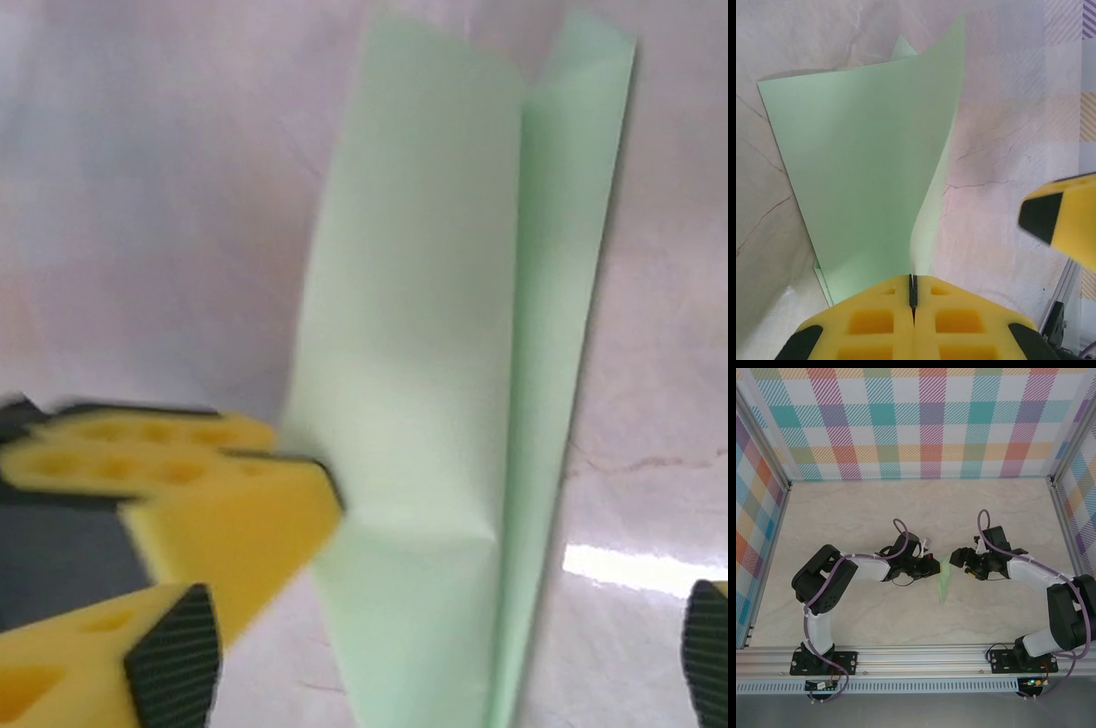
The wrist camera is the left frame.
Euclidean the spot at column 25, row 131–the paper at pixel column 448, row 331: 23.5 cm
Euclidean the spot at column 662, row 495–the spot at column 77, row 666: 10.1 cm
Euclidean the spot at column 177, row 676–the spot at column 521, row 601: 9.6 cm
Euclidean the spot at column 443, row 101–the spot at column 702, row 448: 7.8 cm
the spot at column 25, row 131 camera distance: 29.3 cm
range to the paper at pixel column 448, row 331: 13.3 cm
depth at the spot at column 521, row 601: 16.0 cm
